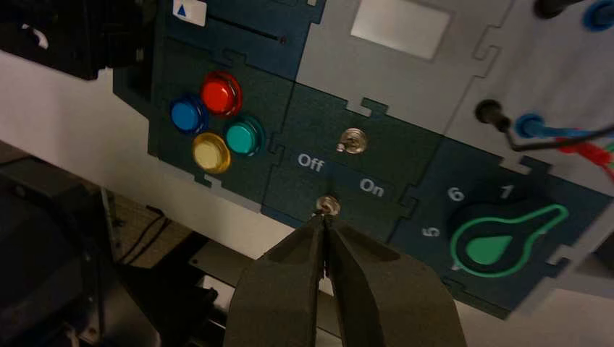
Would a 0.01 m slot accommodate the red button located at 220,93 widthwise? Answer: No
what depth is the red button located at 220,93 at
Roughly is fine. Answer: 8 in from the camera.
